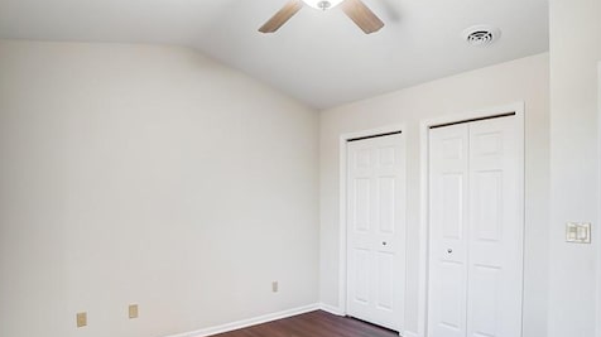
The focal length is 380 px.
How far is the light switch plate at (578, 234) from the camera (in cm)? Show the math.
Opposite edges: (565, 233), (591, 233)
Physical size ≈ 14.5 cm
Size in the image = 591 − 565 = 26 px
Distance = focal length × physical size ÷ size in the image = 380 × 14.5 ÷ 26 = 211.9 cm
